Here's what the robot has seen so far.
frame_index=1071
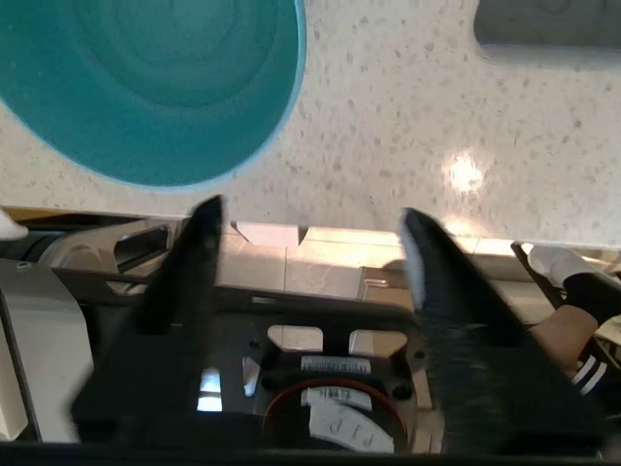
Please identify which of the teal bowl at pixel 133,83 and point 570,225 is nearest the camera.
teal bowl at pixel 133,83

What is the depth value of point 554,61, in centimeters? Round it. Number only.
18

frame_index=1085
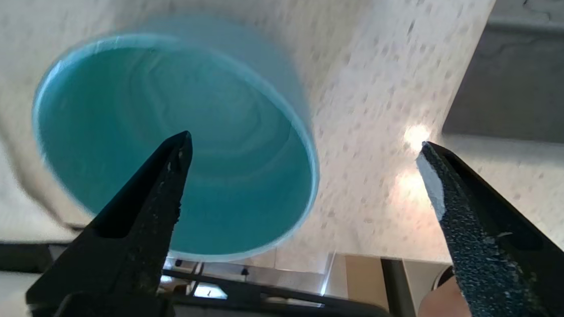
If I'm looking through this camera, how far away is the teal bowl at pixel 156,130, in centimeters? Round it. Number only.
18

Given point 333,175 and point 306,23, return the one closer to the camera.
point 306,23

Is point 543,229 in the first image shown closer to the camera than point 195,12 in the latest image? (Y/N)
N

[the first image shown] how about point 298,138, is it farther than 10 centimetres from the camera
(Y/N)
Y

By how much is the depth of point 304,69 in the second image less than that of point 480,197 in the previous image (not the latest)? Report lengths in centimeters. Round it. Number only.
6

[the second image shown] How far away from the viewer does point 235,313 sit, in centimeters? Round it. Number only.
26

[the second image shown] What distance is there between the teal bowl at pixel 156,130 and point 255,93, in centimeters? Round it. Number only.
6

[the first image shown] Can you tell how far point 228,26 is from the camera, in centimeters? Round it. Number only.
17

